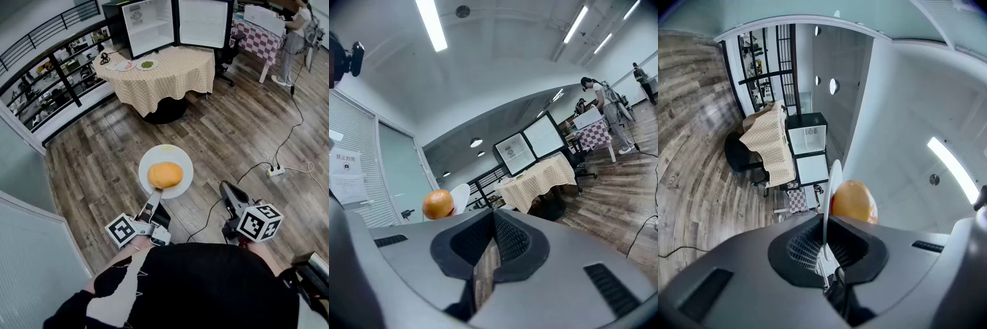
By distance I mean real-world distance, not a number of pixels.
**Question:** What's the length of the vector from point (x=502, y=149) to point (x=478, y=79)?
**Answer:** 2.30 m

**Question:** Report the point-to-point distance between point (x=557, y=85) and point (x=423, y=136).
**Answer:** 4.29 m

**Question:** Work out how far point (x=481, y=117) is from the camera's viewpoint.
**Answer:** 2.21 m

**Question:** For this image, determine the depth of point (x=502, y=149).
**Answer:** 1.46 m

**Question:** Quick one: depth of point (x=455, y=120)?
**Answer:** 2.03 m

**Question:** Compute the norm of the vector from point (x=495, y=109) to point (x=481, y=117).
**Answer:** 0.40 m

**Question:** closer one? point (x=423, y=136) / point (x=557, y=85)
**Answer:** point (x=423, y=136)

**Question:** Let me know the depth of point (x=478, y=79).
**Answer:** 2.15 m

